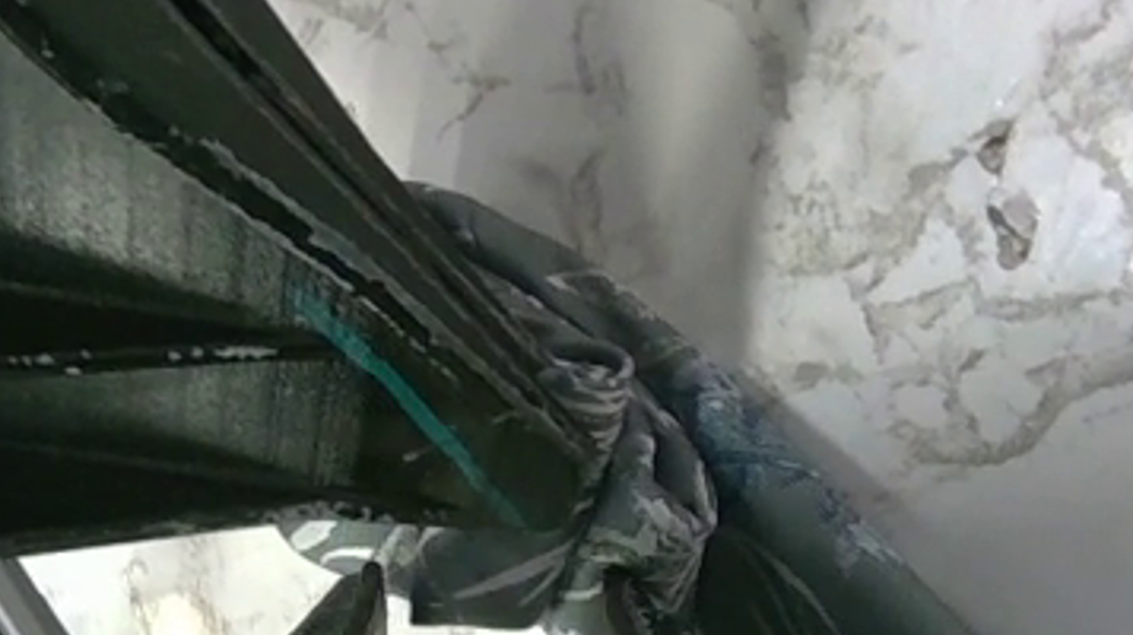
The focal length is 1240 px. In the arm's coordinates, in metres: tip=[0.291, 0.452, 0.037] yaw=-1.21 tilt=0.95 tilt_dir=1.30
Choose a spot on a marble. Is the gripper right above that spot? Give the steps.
Marble: at (1017, 46)
Where the gripper would land: (492, 600)
Gap right in the image ~ 0.047 m
Gap up in the image ~ 0.066 m
Image right, in the arm's axes = (cos(yaw), sin(yaw)) = (cos(-1.21), sin(-1.21)) = (0.353, -0.936)
Image up, in the arm's axes = (-sin(yaw), cos(yaw)) = (0.936, 0.353)
Move = gap right * image right + gap up * image up = 0.047 * (0.353, -0.936) + 0.066 * (0.936, 0.353) = (0.078, -0.021) m
New position = tip + move = (0.291, 0.452) + (0.078, -0.021) = (0.369, 0.431) m
Length of the move = sqrt(0.078**2 + (-0.021)**2) = 0.081 m
Lined up (within 0.02 m)? 0.081 >= 0.02, so no
